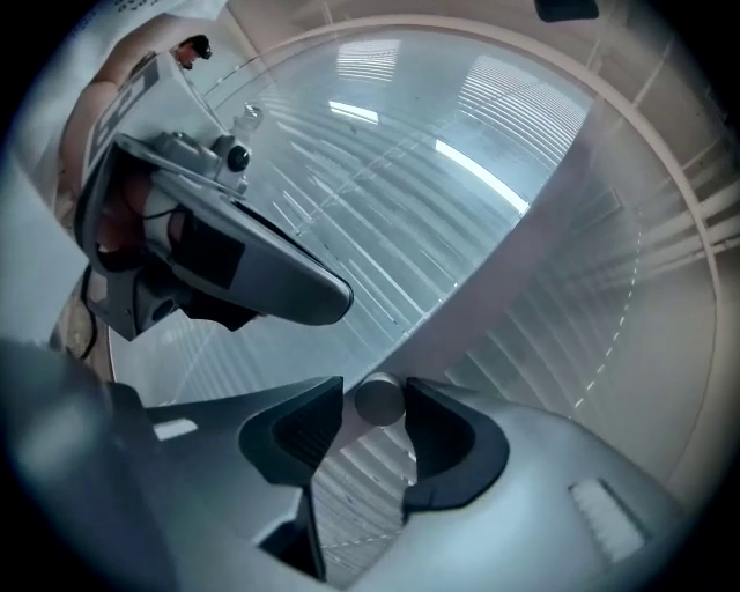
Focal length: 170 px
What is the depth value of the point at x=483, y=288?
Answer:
10.9 cm
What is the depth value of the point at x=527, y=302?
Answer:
11.5 cm
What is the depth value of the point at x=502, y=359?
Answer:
11.4 cm
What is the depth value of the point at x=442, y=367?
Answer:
10.8 cm
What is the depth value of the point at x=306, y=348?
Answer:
16.4 cm
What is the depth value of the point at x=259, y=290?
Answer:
6.3 cm
